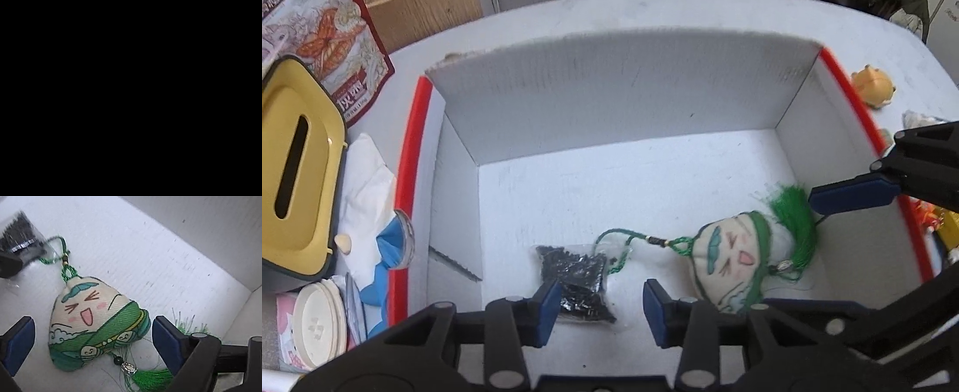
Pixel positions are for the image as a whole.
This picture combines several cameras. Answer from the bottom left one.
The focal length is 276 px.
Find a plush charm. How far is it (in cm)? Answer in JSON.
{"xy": [93, 327], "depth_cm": 17.9}
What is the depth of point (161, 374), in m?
0.19
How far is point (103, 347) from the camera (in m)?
0.18
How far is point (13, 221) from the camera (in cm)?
24.6
